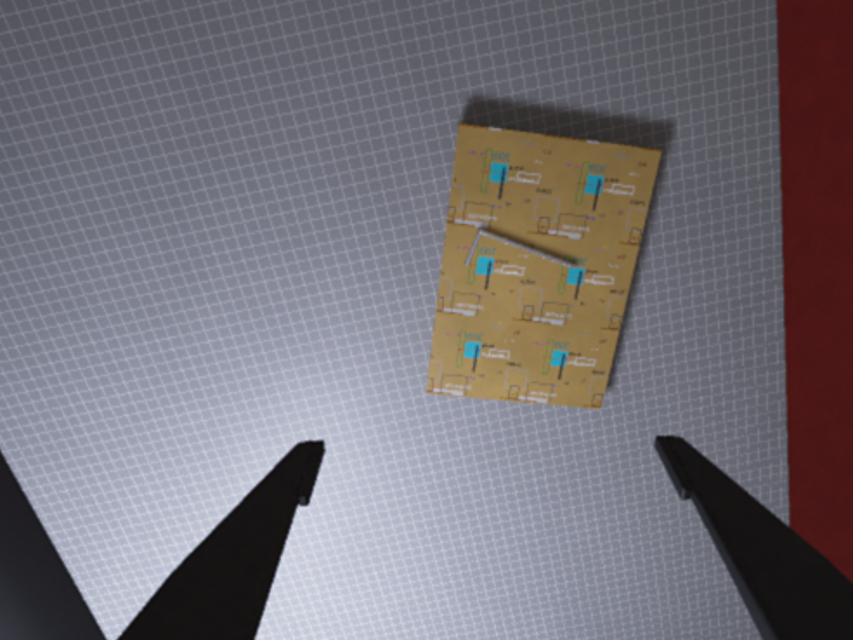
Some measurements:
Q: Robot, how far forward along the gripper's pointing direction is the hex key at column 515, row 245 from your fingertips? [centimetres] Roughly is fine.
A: Around 25 cm forward.
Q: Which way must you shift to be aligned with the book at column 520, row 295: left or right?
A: The answer is right.
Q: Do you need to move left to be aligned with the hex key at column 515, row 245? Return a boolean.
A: false
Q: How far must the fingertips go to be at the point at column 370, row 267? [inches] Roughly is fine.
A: Approximately 11 in.
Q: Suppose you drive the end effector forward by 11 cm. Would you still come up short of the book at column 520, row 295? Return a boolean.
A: true
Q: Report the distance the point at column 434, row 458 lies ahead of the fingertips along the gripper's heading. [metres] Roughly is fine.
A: Roughly 0.25 m ahead of the tips.
